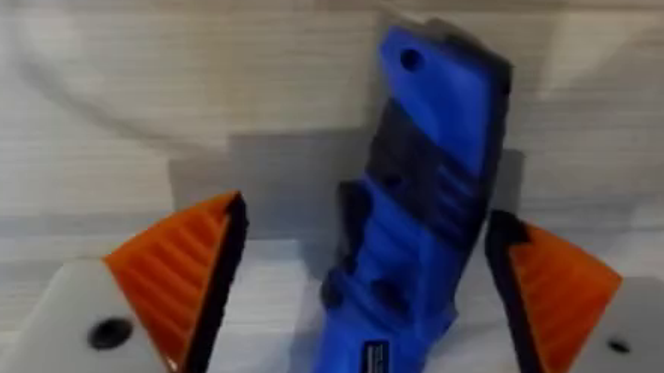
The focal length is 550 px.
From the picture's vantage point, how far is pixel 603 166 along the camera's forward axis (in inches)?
8.57

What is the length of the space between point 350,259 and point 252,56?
8.1 cm

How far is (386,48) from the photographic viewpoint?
17.1 cm

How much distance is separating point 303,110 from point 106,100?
0.231 feet

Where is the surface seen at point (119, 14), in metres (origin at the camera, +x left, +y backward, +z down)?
(0.071, -0.188, -0.058)

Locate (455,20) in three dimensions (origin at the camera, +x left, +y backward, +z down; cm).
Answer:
(-4.3, -19.0, -5.8)

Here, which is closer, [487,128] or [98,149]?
[487,128]

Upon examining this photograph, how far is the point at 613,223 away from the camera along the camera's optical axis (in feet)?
0.758

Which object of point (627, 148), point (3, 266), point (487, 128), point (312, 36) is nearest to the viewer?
point (487, 128)

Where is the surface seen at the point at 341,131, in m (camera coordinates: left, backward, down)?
(-0.004, -0.209, -0.021)

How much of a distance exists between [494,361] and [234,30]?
19.7cm

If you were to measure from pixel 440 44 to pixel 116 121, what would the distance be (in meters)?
0.119

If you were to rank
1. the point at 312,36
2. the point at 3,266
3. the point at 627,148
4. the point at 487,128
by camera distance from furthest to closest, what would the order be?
the point at 3,266 > the point at 627,148 > the point at 312,36 > the point at 487,128

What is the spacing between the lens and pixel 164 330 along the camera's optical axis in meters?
0.146

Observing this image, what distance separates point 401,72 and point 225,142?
0.076m

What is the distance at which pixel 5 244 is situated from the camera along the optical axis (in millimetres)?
230

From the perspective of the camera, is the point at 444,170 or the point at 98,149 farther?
the point at 98,149

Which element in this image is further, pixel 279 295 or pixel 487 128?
pixel 279 295

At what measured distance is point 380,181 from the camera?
0.614 feet

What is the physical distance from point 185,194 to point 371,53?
0.298 ft

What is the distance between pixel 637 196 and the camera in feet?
0.737

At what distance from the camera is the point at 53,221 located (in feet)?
0.739

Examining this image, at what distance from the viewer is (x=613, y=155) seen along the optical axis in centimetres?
21.6
